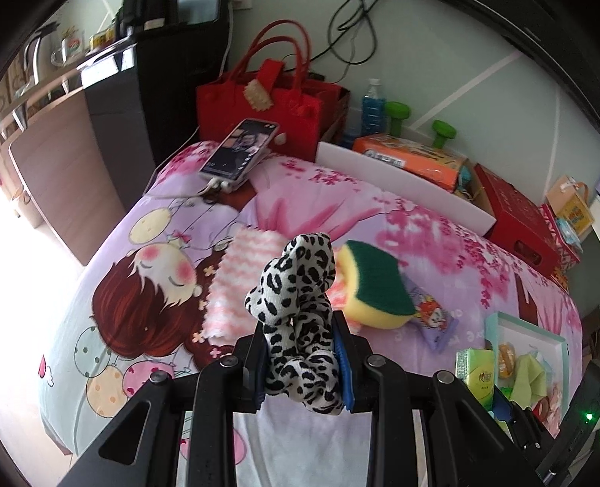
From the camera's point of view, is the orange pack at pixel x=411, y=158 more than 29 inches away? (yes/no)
No.
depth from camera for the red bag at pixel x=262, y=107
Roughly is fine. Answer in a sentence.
I'd estimate 16 inches.
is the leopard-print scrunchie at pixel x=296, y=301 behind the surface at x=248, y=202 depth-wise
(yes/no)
No.
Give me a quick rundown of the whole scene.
A gripper is holding a leopard-print fabric item over a surface covered with a pink and purple cartoon-print cloth. A sponge, a striped cloth and a small packet lie on it, with a phone, a red bag and various boxes toward the back. There's a pale green wall behind and a dark cabinet on the left.
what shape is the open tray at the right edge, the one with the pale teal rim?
Rectangular
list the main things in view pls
Leopard-print fabric item, sponge, striped cloth, small packet, phone, red handbag, water bottle, boxes, teal-rimmed tray, gripper
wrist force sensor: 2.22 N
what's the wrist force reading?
2.22 N
